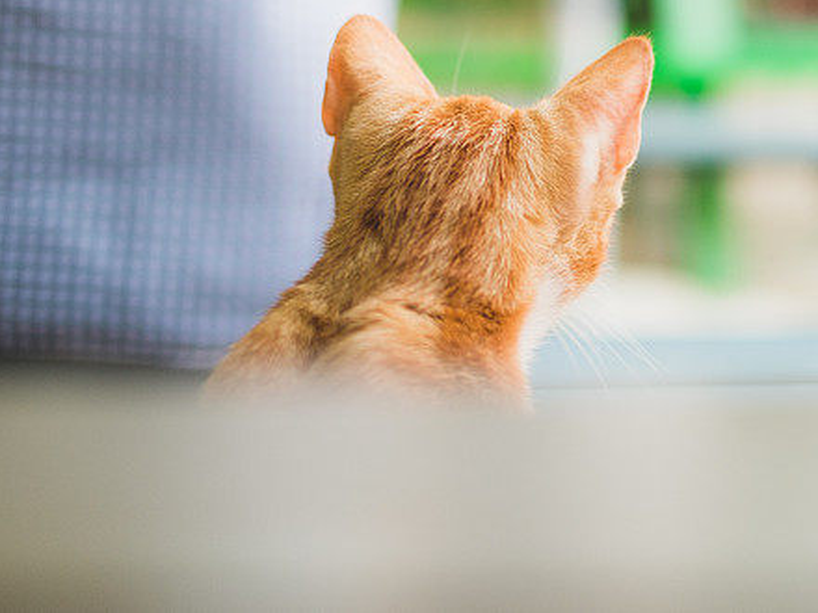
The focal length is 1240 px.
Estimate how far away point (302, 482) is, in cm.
47.4
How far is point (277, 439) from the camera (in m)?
0.48
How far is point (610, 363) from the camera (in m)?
0.52
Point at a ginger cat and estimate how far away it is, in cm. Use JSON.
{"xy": [448, 227], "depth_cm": 48.6}
